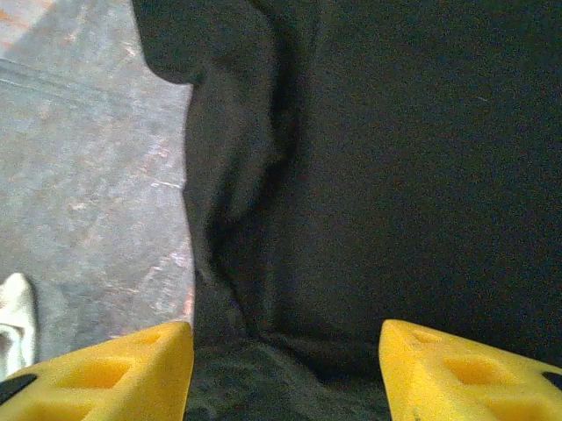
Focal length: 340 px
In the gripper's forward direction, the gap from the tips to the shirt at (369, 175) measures 58 millimetres.
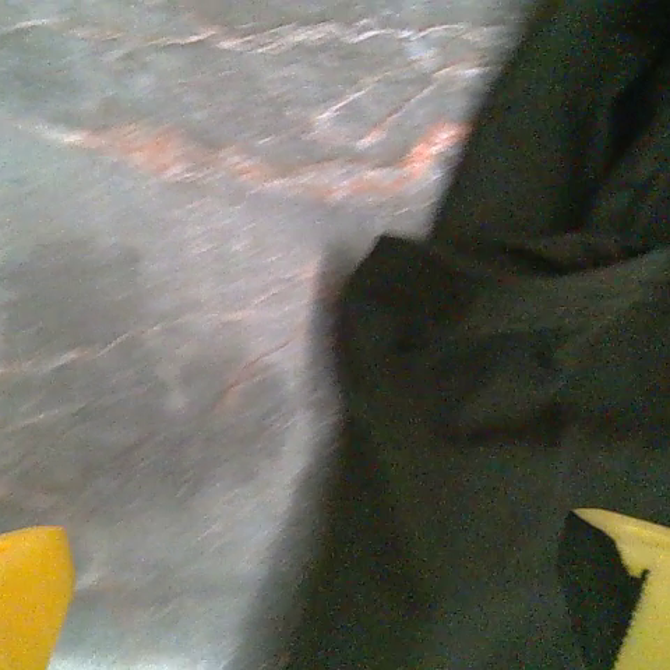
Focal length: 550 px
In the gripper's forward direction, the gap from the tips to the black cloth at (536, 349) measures 67 millimetres.
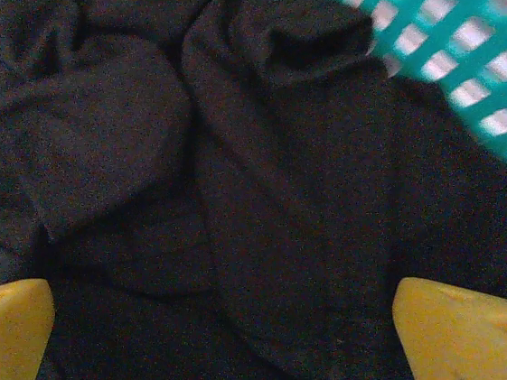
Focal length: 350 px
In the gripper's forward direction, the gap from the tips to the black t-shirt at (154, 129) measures 33 millimetres.
